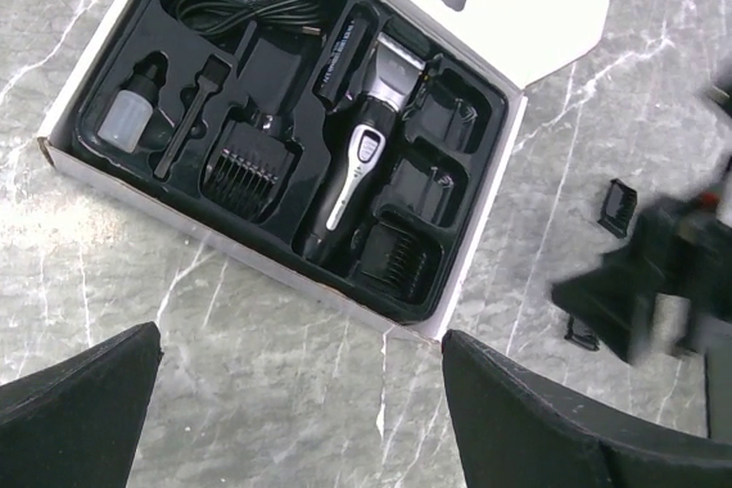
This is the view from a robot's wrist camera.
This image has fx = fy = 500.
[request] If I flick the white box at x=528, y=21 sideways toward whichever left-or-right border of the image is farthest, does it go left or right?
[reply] left
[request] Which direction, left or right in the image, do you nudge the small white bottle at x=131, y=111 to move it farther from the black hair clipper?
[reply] left
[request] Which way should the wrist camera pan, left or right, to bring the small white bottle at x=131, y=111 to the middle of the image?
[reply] left
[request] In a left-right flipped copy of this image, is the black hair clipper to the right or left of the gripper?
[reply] left
